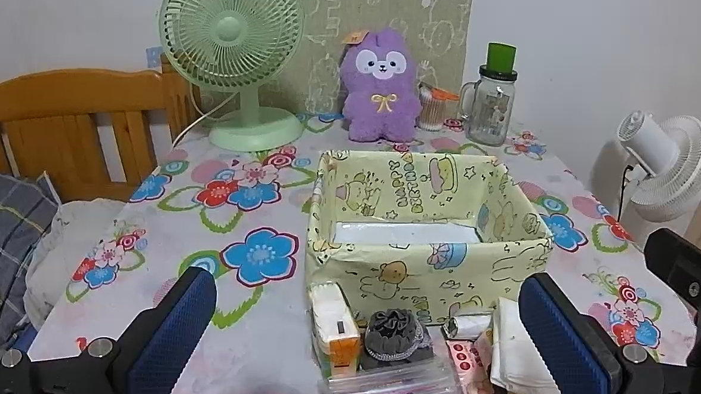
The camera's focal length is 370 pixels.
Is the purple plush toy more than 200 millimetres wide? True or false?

false

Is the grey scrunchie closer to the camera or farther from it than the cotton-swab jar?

closer

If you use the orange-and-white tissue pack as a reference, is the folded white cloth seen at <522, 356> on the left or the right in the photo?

right

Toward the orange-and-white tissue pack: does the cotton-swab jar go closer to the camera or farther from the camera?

closer

